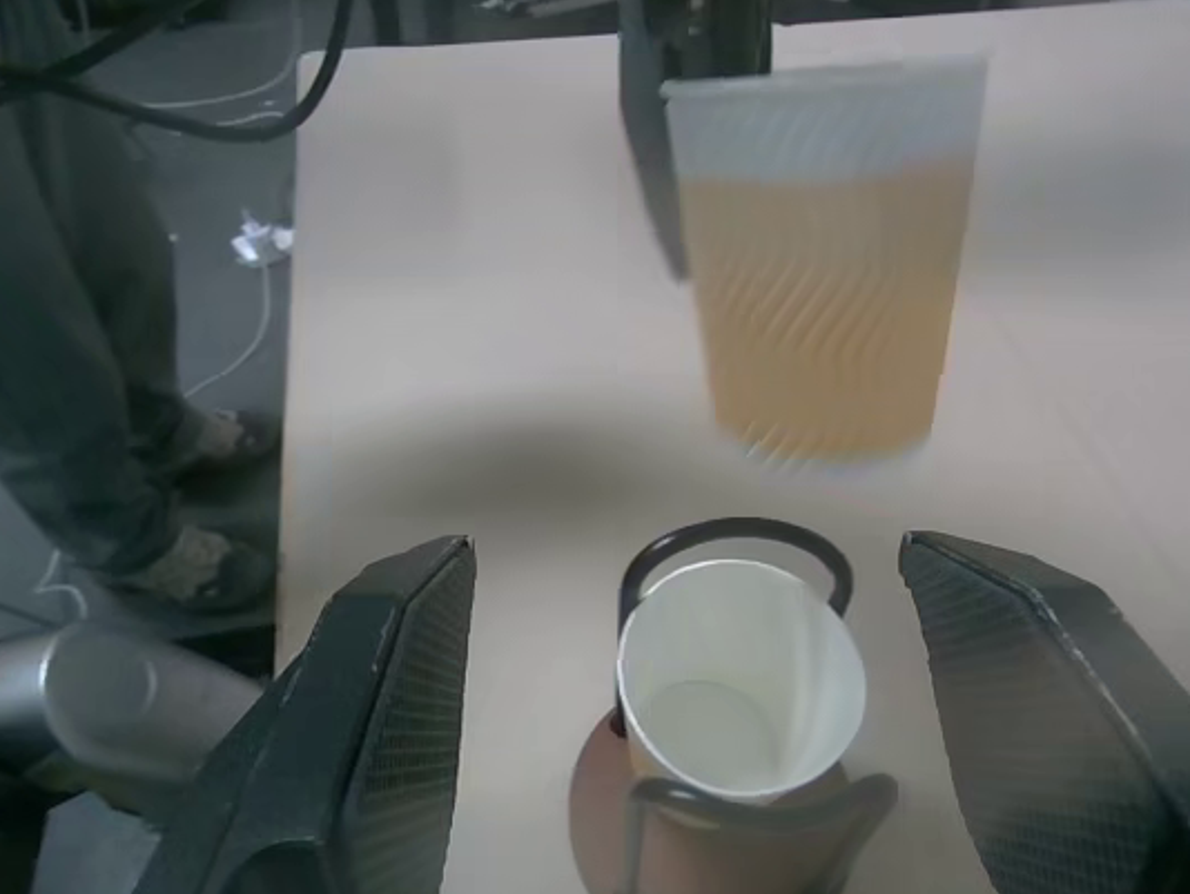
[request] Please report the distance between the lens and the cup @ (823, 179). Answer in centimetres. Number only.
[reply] 16.8
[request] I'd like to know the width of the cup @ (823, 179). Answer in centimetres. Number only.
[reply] 5.6
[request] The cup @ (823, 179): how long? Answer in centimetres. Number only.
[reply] 8.4
